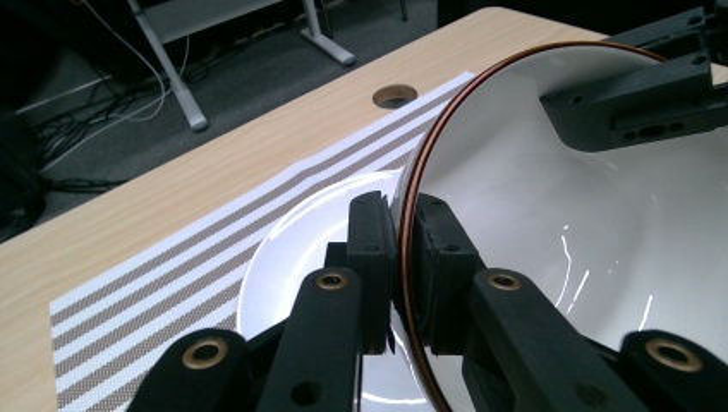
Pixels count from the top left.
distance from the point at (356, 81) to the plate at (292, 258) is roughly 26.1 cm
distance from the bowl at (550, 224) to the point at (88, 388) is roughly 28.5 cm
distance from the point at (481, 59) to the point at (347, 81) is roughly 16.1 cm
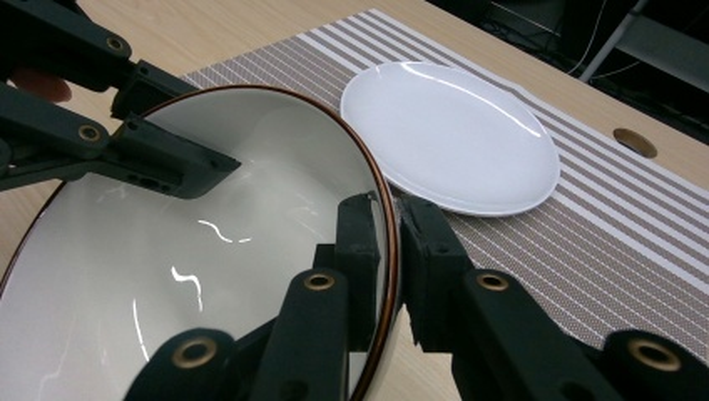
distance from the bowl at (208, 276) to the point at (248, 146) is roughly 6.0 cm
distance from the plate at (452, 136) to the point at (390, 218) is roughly 27.4 cm
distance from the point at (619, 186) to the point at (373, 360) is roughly 37.8 cm
